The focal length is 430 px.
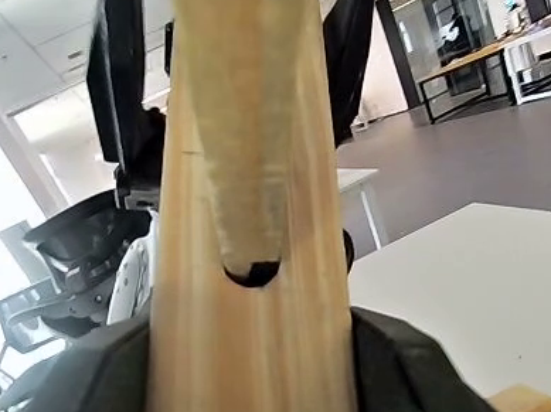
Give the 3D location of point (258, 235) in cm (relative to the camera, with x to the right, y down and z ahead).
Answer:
(-0.3, 0.5, 7.7)

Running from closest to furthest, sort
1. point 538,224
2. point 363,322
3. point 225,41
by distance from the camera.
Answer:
point 225,41
point 363,322
point 538,224

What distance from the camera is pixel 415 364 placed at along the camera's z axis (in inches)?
2.56

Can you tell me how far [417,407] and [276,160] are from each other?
4.2 centimetres

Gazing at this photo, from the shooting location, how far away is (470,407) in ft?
0.193

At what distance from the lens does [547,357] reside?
1.278ft

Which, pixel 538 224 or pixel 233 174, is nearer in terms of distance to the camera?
pixel 233 174

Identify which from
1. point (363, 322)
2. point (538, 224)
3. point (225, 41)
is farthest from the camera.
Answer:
point (538, 224)

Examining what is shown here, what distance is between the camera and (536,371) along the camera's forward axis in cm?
37.7

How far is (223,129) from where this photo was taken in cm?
6.4

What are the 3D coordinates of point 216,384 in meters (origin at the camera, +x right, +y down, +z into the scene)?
(-0.011, 0.032, 0.073)

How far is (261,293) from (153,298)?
0.072 ft

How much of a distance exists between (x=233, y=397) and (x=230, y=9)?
5.9 cm

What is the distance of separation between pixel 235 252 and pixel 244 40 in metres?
0.037

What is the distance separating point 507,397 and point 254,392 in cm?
35.9

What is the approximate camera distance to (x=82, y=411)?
5.8cm

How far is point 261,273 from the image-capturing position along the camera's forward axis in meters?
0.082

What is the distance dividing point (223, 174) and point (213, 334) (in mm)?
31

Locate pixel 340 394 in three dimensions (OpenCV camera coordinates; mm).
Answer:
(12, 35, 75)

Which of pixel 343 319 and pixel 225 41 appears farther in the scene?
pixel 343 319

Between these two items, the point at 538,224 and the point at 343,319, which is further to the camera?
the point at 538,224

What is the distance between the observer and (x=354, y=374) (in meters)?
0.078

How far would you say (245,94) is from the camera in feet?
0.200
